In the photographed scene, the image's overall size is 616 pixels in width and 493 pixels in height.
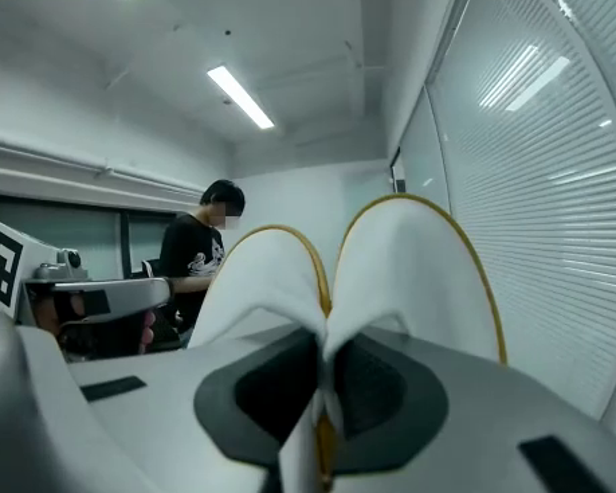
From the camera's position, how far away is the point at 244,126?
3210 millimetres

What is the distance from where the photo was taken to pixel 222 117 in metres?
2.828

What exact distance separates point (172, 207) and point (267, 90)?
84.67 inches

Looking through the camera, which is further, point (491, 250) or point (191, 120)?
point (191, 120)

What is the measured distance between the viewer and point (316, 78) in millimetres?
2166

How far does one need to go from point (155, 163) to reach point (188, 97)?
1019 millimetres

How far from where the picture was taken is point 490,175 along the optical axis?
25.71 inches

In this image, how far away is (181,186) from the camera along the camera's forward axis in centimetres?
224.5

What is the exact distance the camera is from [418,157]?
157.3cm

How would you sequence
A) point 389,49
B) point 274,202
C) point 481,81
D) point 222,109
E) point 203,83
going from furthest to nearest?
point 274,202 > point 222,109 > point 203,83 > point 389,49 > point 481,81

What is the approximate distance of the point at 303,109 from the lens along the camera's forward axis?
9.443ft

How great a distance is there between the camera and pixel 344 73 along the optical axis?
2.069 metres

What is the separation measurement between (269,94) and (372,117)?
5.862ft

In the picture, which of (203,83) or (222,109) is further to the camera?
(222,109)

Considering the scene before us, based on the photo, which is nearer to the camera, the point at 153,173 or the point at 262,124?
the point at 153,173

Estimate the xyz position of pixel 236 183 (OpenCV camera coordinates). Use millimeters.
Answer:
(-1398, -1200, 3745)

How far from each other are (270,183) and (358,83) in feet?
7.169

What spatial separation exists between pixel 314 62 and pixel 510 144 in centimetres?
241.9

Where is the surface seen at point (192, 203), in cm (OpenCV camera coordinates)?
(-187.6, -65.6, 303.9)

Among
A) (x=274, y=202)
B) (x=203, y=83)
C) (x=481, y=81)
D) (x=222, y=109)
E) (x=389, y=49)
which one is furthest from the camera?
(x=274, y=202)

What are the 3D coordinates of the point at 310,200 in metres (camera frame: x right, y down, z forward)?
(0.040, -0.760, 3.328)

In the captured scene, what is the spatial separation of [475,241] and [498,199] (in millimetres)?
293

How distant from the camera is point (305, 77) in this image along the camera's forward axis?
7.021 feet
